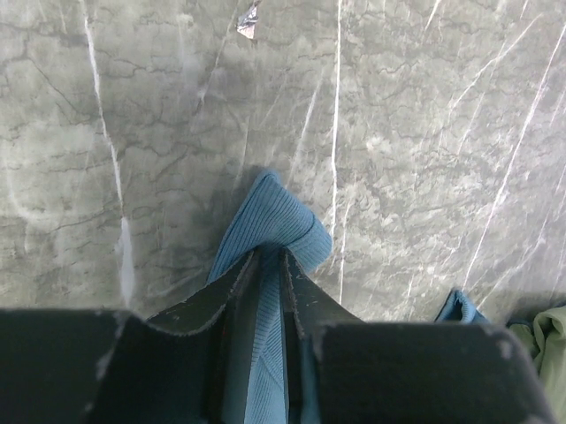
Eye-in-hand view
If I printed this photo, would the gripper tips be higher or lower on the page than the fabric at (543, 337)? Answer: Higher.
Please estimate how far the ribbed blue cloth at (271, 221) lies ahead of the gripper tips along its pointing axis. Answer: 0.4 inches.
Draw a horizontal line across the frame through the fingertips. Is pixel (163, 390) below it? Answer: Yes.
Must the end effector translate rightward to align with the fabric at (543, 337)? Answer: Yes.
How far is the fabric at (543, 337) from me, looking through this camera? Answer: 12.6 inches.
